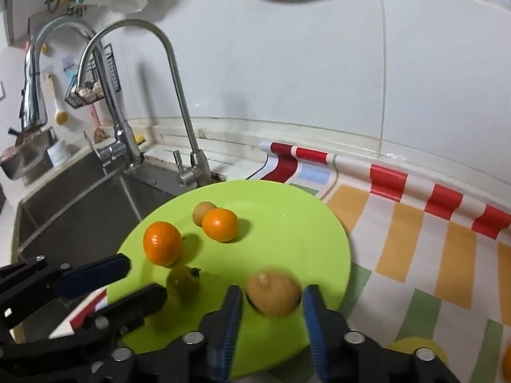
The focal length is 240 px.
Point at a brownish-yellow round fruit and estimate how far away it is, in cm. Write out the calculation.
Position in the image: (202, 208)
Edge pixels: (193, 222), (209, 201)
Size in the image = √((209 − 193)² + (222 − 201)²) = 26 px
Real size ≈ 2.7 cm
Distance = focal length × real size ÷ size in the image = 240 × 2.7 ÷ 26 = 24.9 cm
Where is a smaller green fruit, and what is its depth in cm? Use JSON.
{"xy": [182, 281], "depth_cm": 17.2}
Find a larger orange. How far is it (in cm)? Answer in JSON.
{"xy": [162, 238], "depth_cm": 19.7}
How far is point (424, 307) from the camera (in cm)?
15.8
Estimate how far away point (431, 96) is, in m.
0.180
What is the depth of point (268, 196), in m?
0.263
